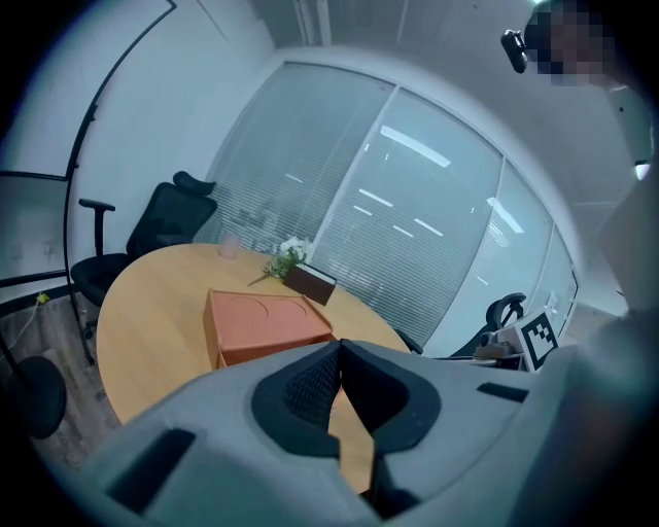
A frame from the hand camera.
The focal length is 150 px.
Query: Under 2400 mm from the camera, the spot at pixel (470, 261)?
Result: yes
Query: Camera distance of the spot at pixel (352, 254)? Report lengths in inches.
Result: It's roughly 39.3 in from the lens.
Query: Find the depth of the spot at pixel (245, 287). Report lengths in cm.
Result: About 45.6 cm.
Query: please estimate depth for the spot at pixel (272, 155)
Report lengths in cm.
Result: It's 93.2 cm away.
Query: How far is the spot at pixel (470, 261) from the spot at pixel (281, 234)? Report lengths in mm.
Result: The distance is about 1389 mm.
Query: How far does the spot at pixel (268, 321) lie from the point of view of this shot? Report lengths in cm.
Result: Somewhere near 27.3 cm.
